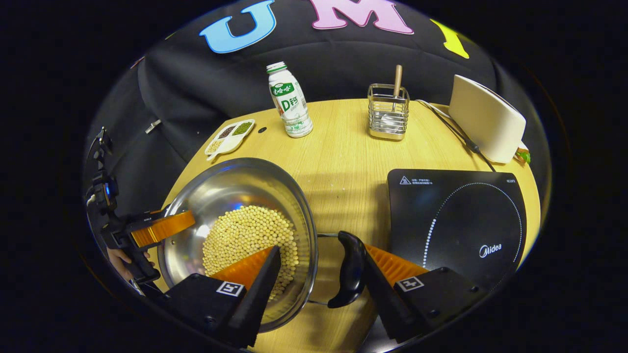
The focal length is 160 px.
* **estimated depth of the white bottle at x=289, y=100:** 27.2 centimetres
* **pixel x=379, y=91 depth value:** 49.1 centimetres
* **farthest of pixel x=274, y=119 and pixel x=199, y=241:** pixel x=274, y=119
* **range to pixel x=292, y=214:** 18.7 centimetres
